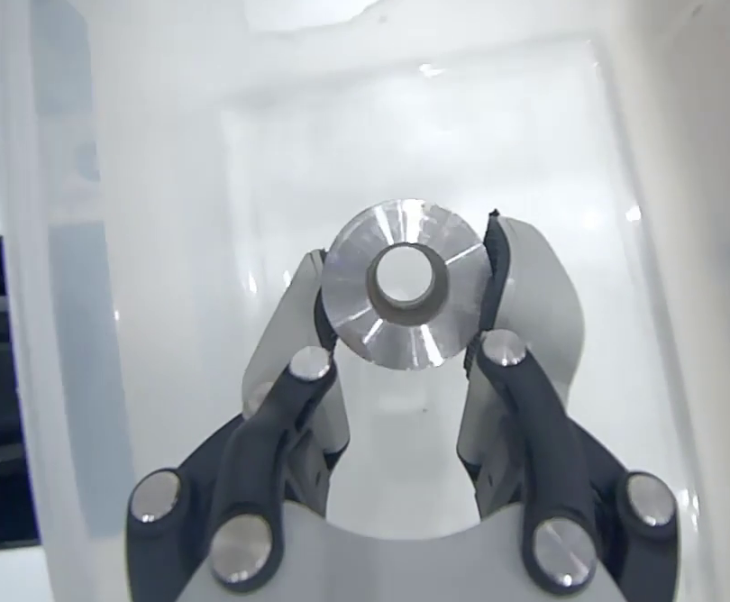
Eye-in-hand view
Please tell me the depth of point column 711, row 123 as seen from the camera. Measure in inches.
4.6 inches
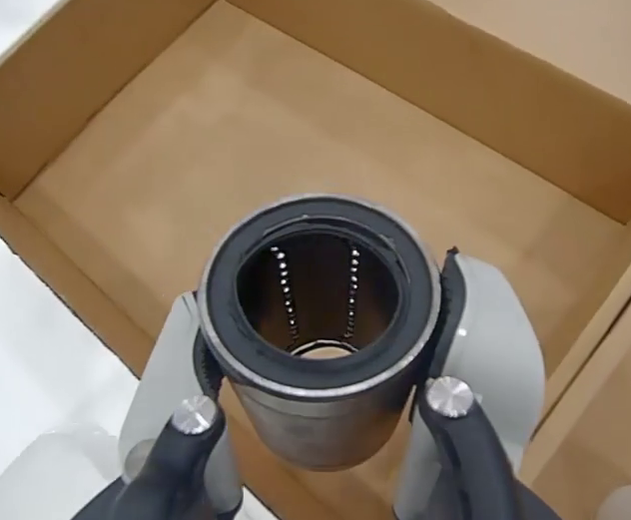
Please tell me the depth of point column 193, row 451 as seen from the camera. Measure in inches.
3.2 inches
